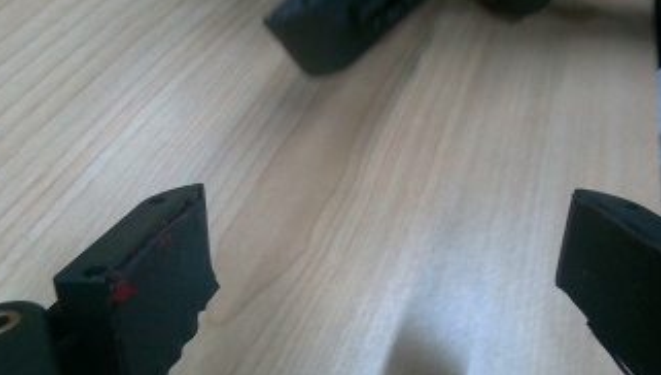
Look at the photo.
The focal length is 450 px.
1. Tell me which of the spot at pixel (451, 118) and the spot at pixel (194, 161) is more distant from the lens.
My answer is the spot at pixel (451, 118).
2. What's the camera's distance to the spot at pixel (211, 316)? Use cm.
Looks like 11.4 centimeters.
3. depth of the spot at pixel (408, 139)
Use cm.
I'd estimate 16.0 centimeters.
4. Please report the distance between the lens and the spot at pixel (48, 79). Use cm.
The spot at pixel (48, 79) sits about 14.6 centimeters away.
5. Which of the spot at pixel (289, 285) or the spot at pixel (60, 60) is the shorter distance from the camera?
That's the spot at pixel (289, 285).
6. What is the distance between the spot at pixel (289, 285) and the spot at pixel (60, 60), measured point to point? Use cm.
I'd say 10.8 centimeters.
